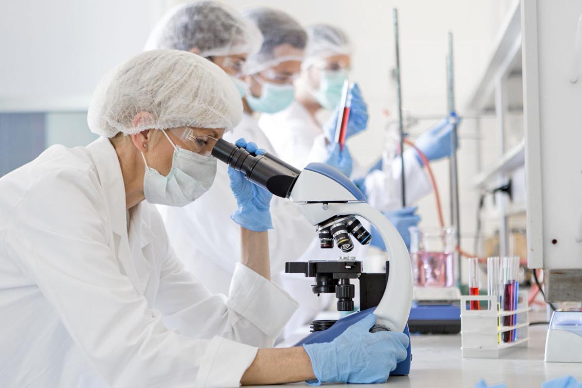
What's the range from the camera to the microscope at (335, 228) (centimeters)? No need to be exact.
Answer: It's about 147 cm away.
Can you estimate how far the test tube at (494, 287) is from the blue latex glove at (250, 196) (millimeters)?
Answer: About 441 mm apart.
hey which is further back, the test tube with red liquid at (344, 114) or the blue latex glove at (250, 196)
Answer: The test tube with red liquid is further.
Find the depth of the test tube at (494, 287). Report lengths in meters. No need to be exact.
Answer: Around 1.71 m.
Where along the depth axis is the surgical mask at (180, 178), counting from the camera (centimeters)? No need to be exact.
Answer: Depth: 169 cm.
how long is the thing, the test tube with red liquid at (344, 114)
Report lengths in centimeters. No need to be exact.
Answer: Roughly 16 cm.
